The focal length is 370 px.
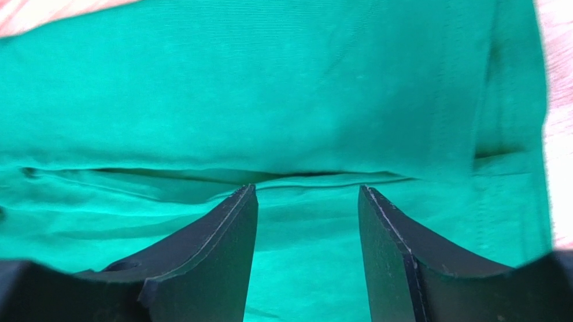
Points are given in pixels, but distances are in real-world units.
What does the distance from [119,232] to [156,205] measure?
5.2 centimetres

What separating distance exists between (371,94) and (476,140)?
5.8cm

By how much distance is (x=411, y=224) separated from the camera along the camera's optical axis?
0.323 feet

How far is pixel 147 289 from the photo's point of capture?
5.4cm

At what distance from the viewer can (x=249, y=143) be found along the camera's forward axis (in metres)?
0.232

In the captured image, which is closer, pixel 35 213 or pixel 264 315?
pixel 264 315

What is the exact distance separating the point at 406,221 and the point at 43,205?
0.289 metres

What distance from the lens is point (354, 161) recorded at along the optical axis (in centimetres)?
20.9

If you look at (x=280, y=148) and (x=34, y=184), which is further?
(x=34, y=184)

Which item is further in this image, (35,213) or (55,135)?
(35,213)

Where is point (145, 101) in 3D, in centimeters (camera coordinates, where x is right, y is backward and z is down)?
(-9.3, -25.1, -4.0)

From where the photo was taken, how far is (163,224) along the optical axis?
27.0 centimetres

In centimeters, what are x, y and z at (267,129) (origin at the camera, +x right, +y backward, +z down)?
(-1.1, -22.5, -1.9)

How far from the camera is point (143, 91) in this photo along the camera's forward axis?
9.84 inches

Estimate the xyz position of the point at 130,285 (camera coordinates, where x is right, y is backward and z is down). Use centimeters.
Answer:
(-2.0, -4.8, 1.6)

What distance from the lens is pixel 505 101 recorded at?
0.572 ft

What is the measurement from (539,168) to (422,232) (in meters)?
0.123

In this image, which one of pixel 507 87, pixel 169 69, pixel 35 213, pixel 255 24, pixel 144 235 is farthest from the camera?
pixel 35 213

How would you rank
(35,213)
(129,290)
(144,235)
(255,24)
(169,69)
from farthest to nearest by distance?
(35,213)
(144,235)
(169,69)
(255,24)
(129,290)

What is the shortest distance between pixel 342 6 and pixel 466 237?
0.140 m

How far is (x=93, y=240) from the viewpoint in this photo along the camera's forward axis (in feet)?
0.971

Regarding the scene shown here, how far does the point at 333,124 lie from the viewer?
0.692 feet

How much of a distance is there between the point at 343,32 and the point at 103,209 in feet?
0.682
